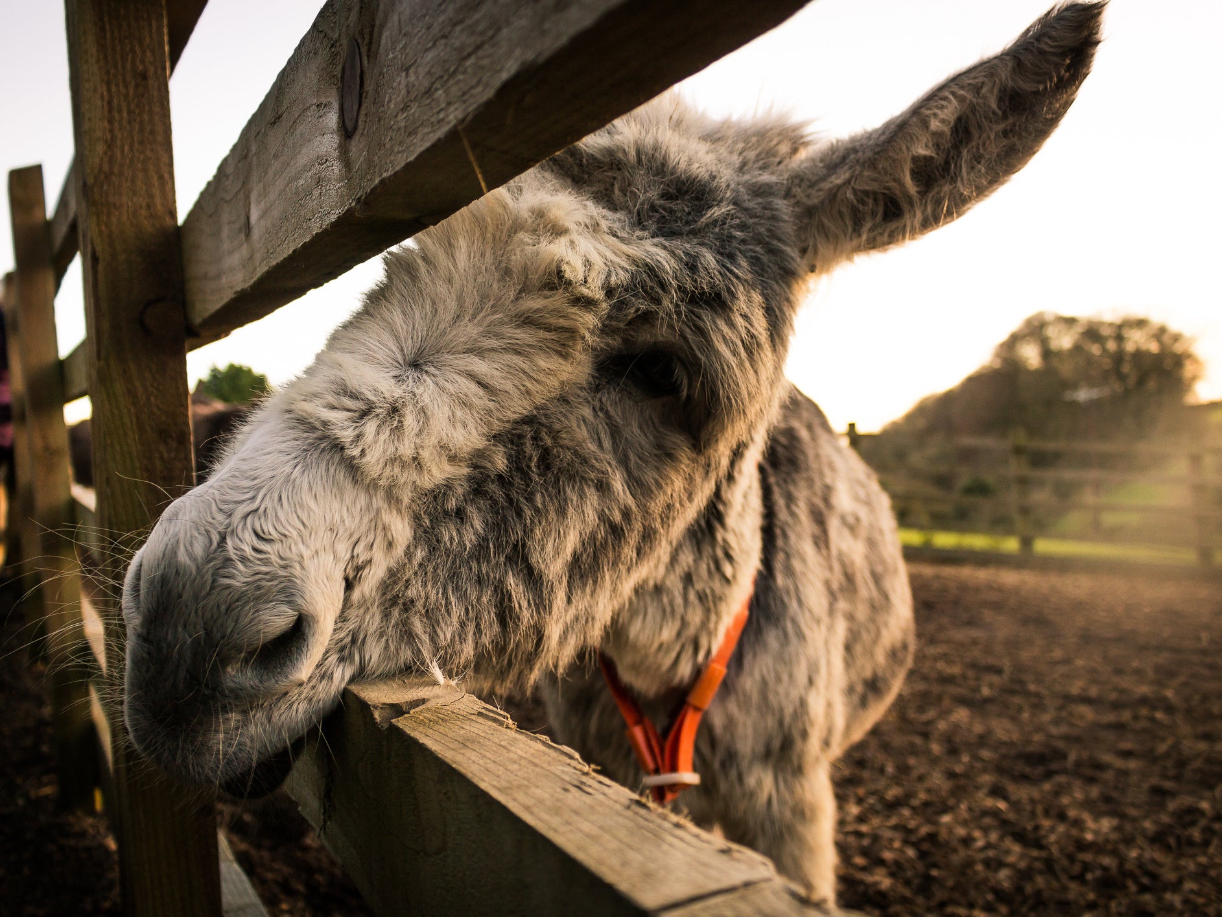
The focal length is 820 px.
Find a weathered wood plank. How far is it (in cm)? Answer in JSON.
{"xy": [52, 488], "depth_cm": 139.8}
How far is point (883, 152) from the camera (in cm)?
75.7
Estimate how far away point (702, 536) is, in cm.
91.0
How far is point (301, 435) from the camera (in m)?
0.609
